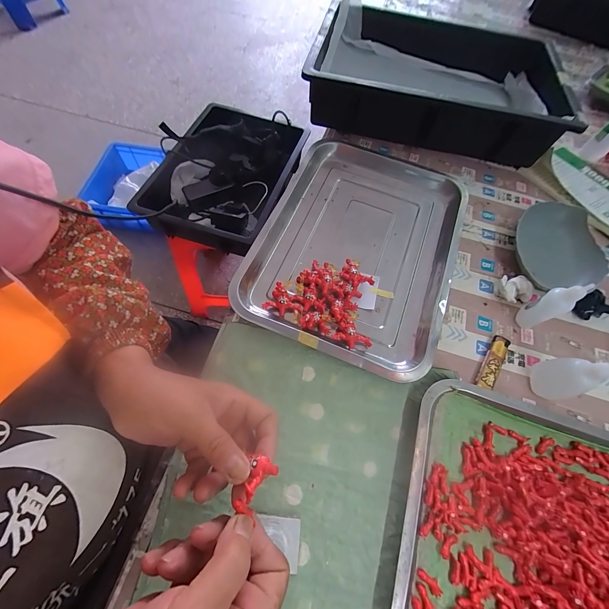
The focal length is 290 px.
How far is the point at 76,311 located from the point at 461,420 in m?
0.416

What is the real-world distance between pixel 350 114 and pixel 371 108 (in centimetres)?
4.6

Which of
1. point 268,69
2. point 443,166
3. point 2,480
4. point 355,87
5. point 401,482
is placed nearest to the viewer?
point 2,480

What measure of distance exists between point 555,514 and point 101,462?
1.369 feet

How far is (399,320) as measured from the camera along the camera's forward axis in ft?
1.253

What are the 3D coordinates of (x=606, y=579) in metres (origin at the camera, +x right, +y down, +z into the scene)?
(0.265, 0.241, 0.259)

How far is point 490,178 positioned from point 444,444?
0.448 m

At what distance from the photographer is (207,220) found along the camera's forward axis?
0.714 meters

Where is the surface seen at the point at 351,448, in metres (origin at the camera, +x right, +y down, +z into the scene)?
(0.050, 0.155, 0.311)

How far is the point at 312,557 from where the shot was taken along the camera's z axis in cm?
27.0

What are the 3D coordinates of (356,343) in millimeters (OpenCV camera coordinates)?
(65, 49, 365)

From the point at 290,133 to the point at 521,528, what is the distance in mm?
907

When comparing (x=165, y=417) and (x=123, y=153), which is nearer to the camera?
(x=165, y=417)

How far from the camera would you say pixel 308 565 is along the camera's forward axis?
10.51 inches

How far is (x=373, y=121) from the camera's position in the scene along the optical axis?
514 mm

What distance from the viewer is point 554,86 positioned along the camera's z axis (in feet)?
1.665

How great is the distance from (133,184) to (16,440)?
1.373 metres

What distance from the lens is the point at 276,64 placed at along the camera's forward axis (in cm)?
209.1

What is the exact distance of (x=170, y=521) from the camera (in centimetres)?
27.1

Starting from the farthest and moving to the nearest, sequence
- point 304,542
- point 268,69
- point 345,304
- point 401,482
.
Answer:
1. point 268,69
2. point 345,304
3. point 401,482
4. point 304,542

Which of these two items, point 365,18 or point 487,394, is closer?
point 487,394

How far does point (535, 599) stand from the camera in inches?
10.18
